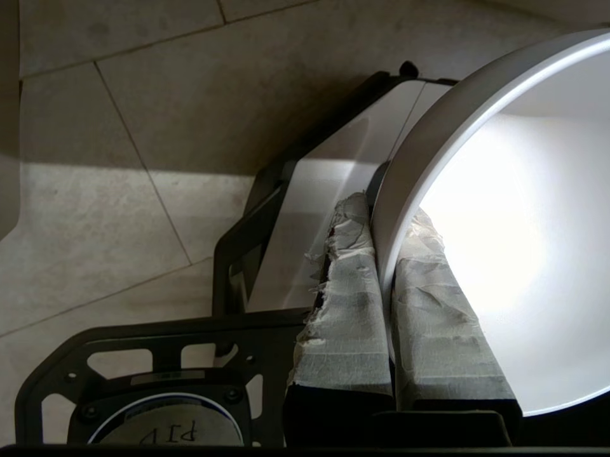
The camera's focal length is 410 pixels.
**Please give distance of the tiled floor located at (128, 209) from the spot at pixel (230, 37).**
30 cm

**If I'm looking through this camera, how far away is the tiled floor located at (128, 209)?**
About 66 cm.

**Estimate the distance from the camera to the spot at pixel (128, 293).**
It's roughly 70 cm from the lens.

**Tell me if the spot at pixel (230, 37) is nearer to the camera than 80 cm. Return a boolean.**
true

**How far is the spot at pixel (231, 275) to the spot at pixel (105, 164)?**
Roughly 28 cm in a straight line.

